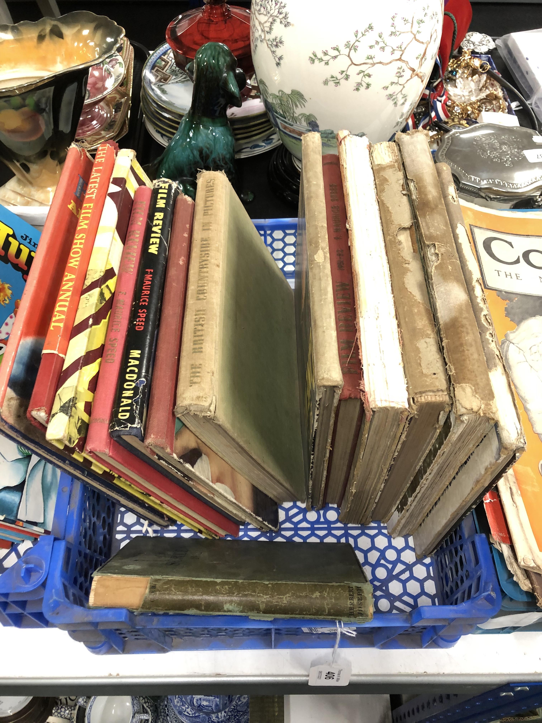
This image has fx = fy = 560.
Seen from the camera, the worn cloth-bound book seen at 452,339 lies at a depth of 392 mm.
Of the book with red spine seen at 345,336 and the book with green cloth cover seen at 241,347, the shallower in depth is the book with red spine.
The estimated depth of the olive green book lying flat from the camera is 486 mm.
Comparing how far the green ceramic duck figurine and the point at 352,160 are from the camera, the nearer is the point at 352,160.
